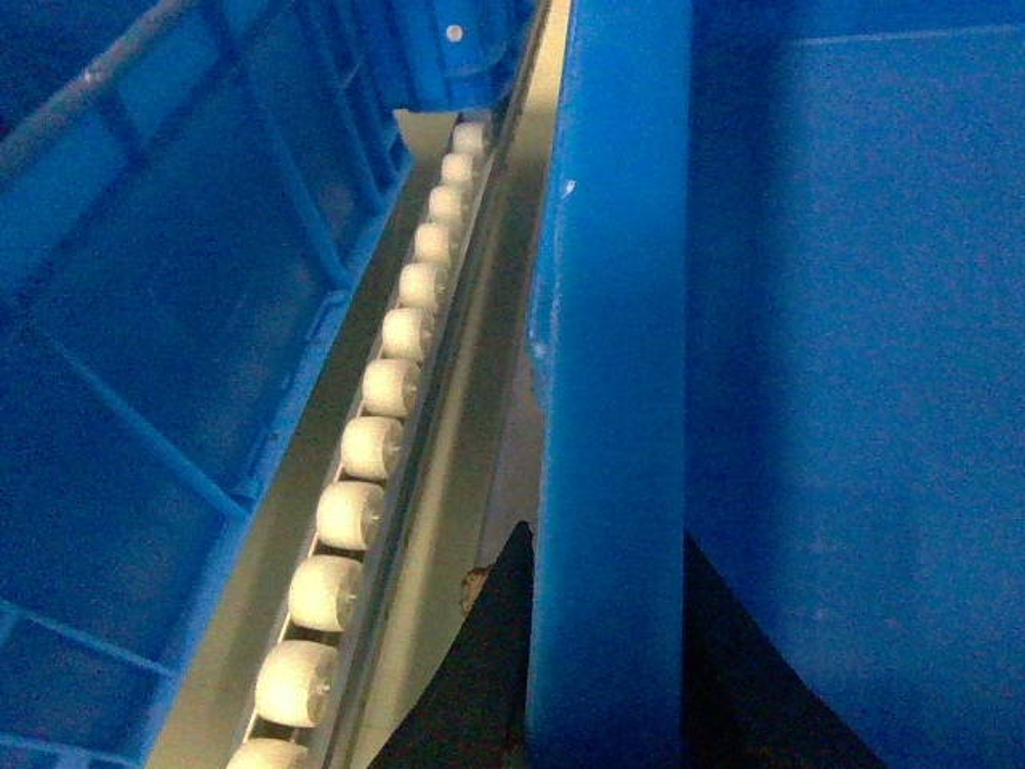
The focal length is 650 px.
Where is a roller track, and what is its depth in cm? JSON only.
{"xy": [378, 439], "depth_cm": 31.2}
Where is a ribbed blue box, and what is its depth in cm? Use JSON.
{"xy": [144, 401], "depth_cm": 22.3}
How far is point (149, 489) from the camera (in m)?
0.236
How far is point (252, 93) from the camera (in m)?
0.258
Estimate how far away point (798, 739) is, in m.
0.063
